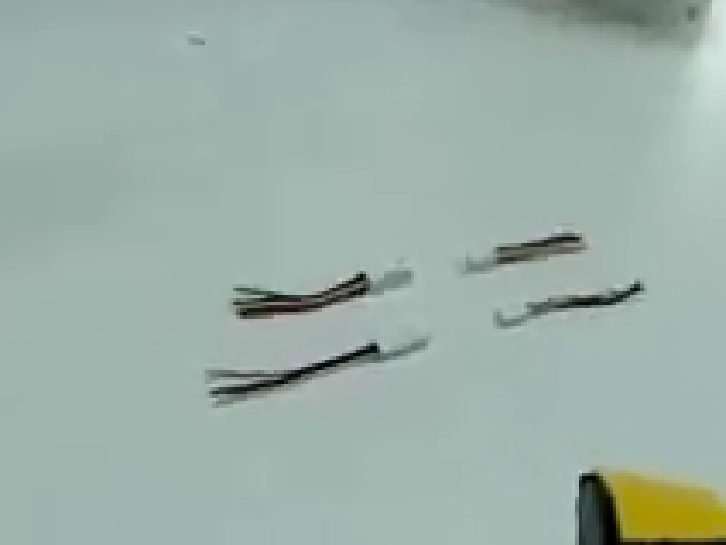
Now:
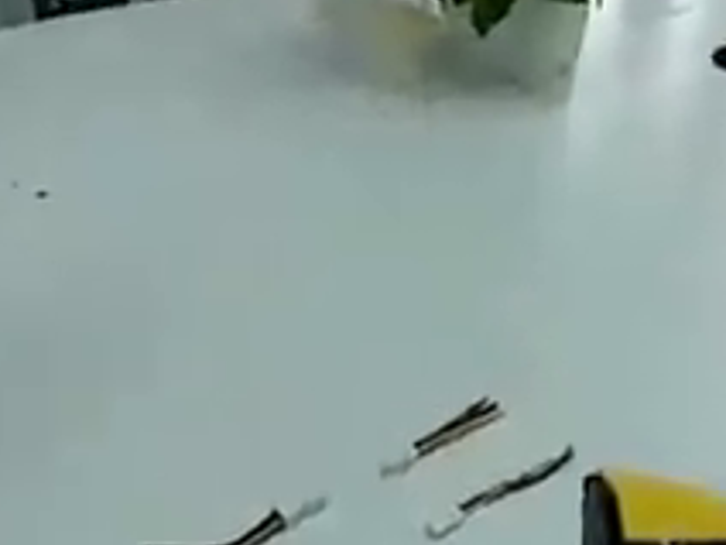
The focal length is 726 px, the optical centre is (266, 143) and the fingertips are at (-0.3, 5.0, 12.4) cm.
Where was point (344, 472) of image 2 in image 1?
[430, 258]
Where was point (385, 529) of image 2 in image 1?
[459, 309]
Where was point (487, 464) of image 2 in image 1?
[562, 281]
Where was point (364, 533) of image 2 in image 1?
[439, 308]
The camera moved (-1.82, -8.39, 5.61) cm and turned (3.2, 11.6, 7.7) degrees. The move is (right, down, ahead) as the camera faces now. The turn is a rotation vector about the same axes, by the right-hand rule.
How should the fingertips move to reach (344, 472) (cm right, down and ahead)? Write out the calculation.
In image 1: (430, 258)
Lens distortion: too large to triangulate
Estimated depth: about 33.0 cm
Right of the camera: about 3.9 cm
Down from the camera: about 16.2 cm
Offset = (right, down, depth) - fingertips = (3.9, 16.2, 33.0) - (-0.3, 5.0, 12.4) = (4.2, 11.2, 20.6) cm
Would the fingertips close on that exact spot? no
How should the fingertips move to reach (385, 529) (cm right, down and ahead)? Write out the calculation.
In image 1: (459, 309)
Lens distortion: too large to triangulate
Estimated depth: about 29.6 cm
Right of the camera: about 5.5 cm
Down from the camera: about 17.7 cm
Offset = (right, down, depth) - fingertips = (5.5, 17.7, 29.6) - (-0.3, 5.0, 12.4) = (5.8, 12.7, 17.2) cm
Would the fingertips close on that exact spot? no
